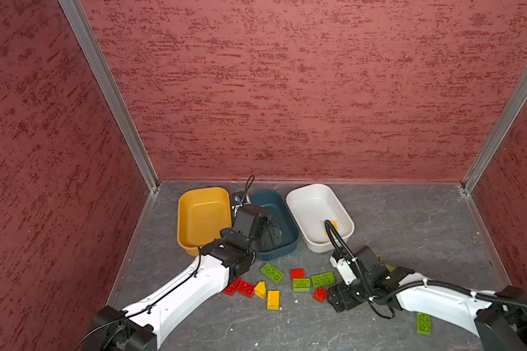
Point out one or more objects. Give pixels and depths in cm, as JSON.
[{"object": "red brick left cluster", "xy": [246, 290], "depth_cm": 94.6}, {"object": "yellow upright brick", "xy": [273, 296], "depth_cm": 94.2}, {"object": "green tilted brick", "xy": [268, 269], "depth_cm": 98.5}, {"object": "green brick under red", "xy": [298, 284], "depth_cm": 95.9}]
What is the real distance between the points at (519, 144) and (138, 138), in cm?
122.4
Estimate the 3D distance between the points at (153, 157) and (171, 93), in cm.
29.1
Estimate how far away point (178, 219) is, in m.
1.044
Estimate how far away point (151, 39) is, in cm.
87.2
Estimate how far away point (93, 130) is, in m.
0.910
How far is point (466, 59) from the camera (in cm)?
91.5
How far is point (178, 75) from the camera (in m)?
0.949
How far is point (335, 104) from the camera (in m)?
1.015
